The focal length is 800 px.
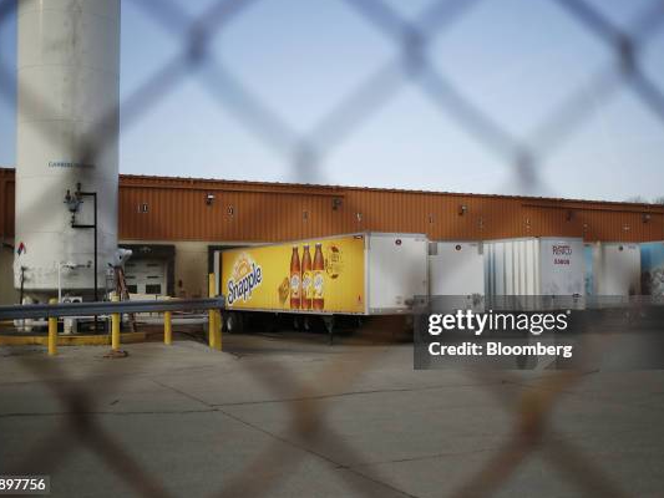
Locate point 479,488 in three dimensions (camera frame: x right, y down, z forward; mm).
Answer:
(1023, 1668, 5530)

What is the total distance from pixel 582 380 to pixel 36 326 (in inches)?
521

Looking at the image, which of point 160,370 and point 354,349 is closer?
point 160,370

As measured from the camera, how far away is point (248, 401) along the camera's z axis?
9528 mm

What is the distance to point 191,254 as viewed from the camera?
868 inches

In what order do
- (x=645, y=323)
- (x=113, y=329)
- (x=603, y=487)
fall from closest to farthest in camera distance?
(x=603, y=487) < (x=113, y=329) < (x=645, y=323)

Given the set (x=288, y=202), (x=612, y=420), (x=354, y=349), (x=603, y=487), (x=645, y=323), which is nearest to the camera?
(x=288, y=202)

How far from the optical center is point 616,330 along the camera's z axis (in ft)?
79.9

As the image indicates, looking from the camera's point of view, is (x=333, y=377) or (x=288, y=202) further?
(x=333, y=377)

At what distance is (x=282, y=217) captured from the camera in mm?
3868

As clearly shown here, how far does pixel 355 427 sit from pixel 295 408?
1.34m

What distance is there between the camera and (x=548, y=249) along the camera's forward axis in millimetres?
22854

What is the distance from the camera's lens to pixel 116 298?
1724cm

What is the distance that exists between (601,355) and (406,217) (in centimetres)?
494

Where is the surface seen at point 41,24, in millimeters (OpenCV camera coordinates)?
(-2321, -1798, 6407)

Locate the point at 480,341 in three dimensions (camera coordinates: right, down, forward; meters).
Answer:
(2.59, 1.62, 13.87)

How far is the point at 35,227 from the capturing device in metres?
11.8

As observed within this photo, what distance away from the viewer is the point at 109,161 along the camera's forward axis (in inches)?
125

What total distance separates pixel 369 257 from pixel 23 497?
13.9 m

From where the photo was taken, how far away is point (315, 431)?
25.5 feet

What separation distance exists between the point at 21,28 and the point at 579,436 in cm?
684

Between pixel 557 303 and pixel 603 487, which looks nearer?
pixel 603 487

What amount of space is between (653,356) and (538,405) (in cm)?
764
